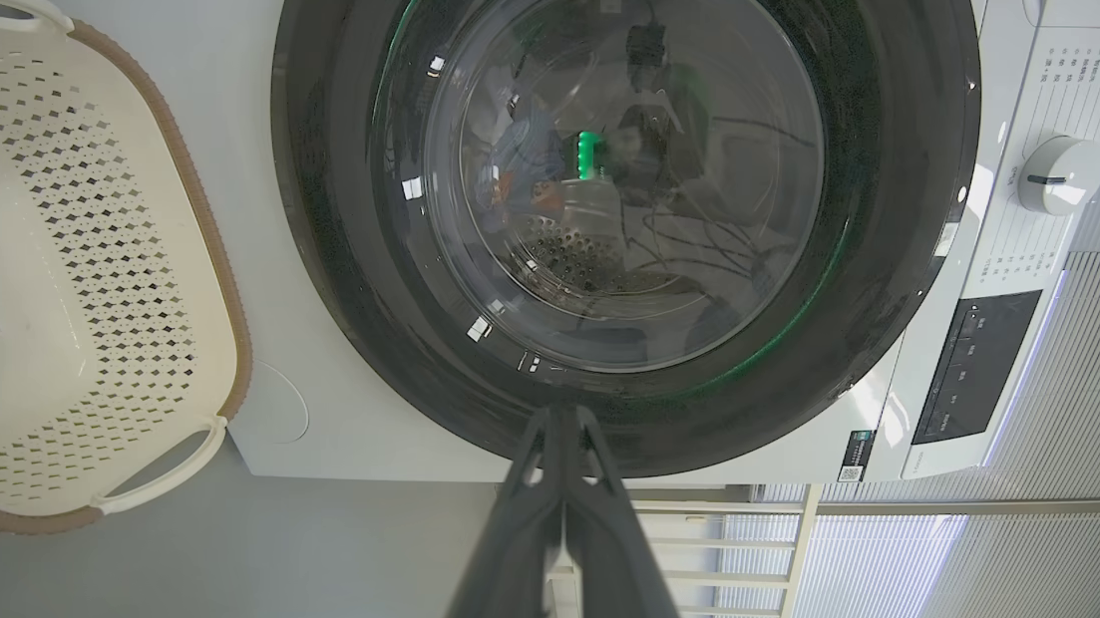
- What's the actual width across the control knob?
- around 4.5 cm
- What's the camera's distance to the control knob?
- around 28.6 cm
